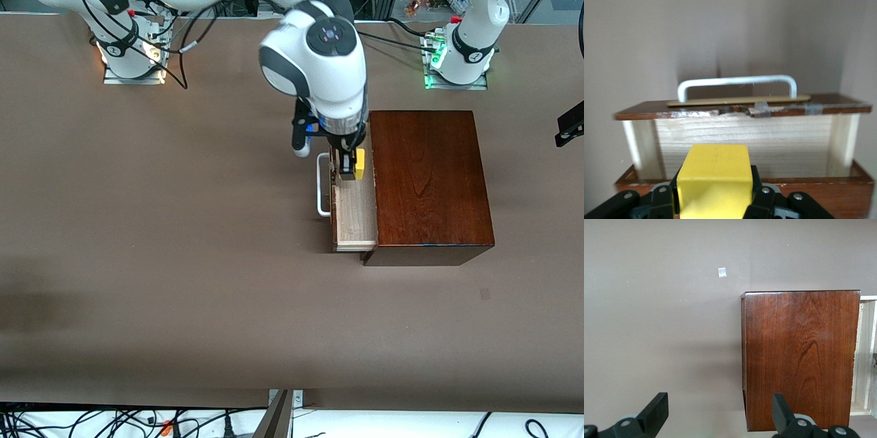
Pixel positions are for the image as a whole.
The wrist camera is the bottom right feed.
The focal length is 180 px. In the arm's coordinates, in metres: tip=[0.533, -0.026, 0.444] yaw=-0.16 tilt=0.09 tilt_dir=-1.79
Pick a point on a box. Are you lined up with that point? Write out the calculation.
Box: at (799, 356)
Spot straight below the gripper: (729, 325)
Error right in the picture ≈ 0.165 m
Error up in the picture ≈ -0.044 m
Picture right, in the arm's axes = (cos(yaw), sin(yaw)) = (cos(-0.16), sin(-0.16)) = (0.987, -0.159)
Picture up, in the arm's axes = (-sin(yaw), cos(yaw)) = (0.159, 0.987)
Move = error right · picture right + error up · picture up = 0.165 · (0.987, -0.159) + (-0.044) · (0.159, 0.987) = (0.156, -0.070) m
Target = tip + move = (0.533, -0.026) + (0.156, -0.070) = (0.689, -0.096) m
Distance to move = √(0.156² + (-0.070)²) = 0.171 m
Lined up (within 0.02 m)? 0.171 ≥ 0.02, so no
